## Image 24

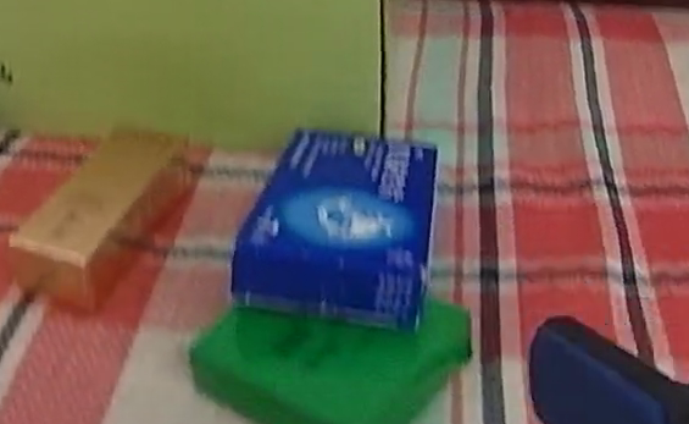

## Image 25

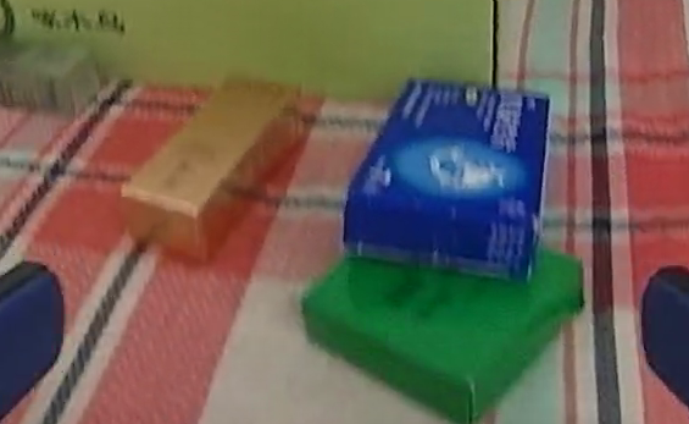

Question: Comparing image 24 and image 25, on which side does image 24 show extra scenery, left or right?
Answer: right

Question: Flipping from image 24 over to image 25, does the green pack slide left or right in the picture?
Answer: right

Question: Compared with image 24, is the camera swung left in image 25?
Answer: yes

